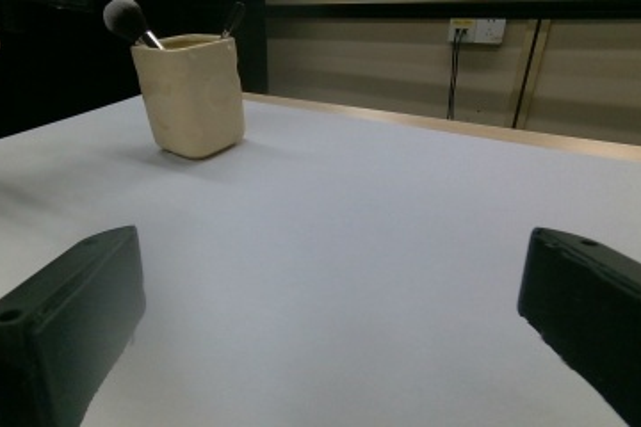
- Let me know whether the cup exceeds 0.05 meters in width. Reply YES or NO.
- YES
